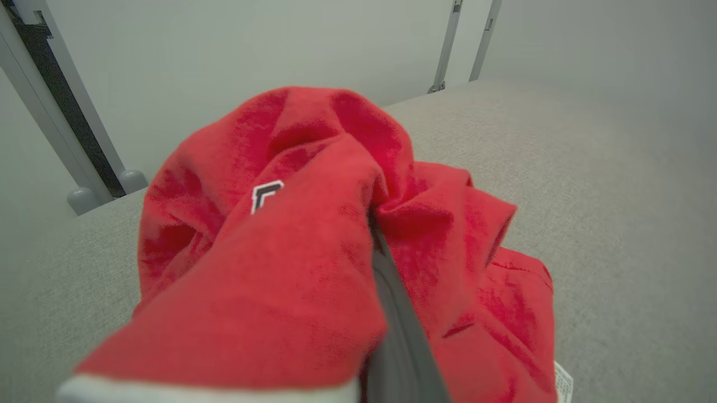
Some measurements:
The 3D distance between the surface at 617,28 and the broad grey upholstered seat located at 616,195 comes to 25.0 inches.
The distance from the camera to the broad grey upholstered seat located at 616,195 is 11.3 inches.
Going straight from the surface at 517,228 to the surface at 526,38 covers 32.4 inches.
